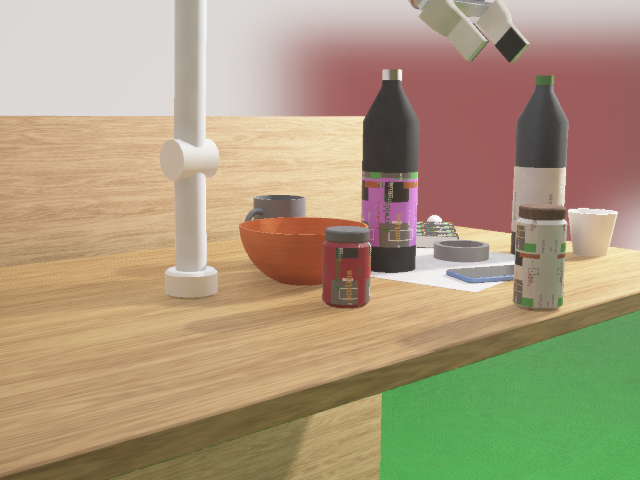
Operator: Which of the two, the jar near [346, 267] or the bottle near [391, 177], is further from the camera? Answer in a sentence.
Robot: I'd go with the bottle.
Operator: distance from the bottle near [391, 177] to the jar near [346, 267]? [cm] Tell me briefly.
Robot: About 27 centimetres, straight-line.
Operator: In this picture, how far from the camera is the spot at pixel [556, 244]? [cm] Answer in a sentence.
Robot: The spot at pixel [556, 244] sits about 106 centimetres away.
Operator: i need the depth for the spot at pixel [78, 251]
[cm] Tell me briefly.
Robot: 149 centimetres from the camera.
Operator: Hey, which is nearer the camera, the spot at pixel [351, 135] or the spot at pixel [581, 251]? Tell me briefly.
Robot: Looks like the spot at pixel [581, 251].
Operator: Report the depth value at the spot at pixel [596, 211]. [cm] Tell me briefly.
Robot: Somewhere near 154 centimetres.
